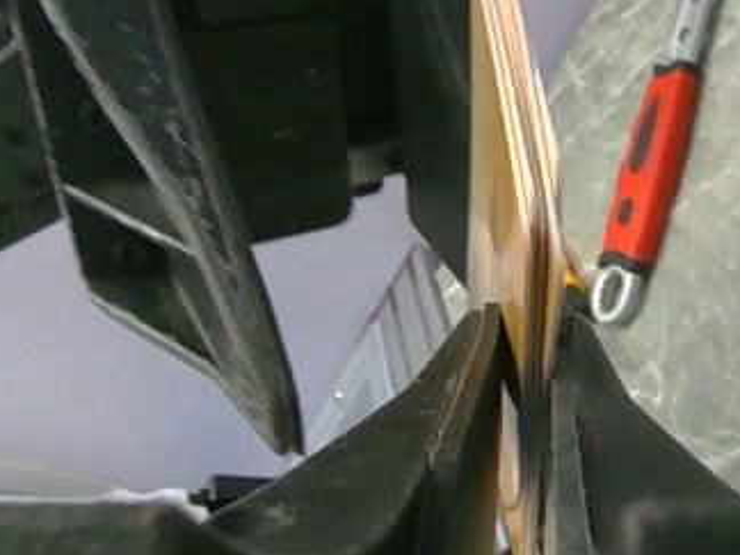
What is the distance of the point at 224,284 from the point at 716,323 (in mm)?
299

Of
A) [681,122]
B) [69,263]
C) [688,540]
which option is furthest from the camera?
[69,263]

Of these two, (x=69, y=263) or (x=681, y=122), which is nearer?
(x=681, y=122)

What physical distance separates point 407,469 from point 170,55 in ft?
0.363

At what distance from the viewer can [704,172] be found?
44.9cm

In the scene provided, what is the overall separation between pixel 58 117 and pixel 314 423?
63.0 centimetres

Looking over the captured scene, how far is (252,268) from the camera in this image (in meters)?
0.167

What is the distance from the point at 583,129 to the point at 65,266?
36.5 centimetres

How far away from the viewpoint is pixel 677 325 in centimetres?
43.5

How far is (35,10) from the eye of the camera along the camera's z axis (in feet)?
0.629

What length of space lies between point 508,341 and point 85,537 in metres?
0.103

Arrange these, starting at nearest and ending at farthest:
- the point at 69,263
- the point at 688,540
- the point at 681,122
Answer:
the point at 688,540 → the point at 681,122 → the point at 69,263

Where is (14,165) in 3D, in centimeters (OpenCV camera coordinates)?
(-9.5, -3.1, 29.3)

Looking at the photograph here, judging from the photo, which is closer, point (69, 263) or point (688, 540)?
point (688, 540)

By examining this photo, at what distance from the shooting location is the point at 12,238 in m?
0.310

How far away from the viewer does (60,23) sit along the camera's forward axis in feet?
0.577

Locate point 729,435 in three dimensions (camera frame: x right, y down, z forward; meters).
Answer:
(0.144, 0.064, 0.385)

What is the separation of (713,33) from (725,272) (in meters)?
0.135

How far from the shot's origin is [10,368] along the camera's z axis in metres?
0.760

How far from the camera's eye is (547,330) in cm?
12.4

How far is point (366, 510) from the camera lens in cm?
7.9

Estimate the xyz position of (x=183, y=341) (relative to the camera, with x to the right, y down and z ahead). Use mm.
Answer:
(-33, 12, 195)
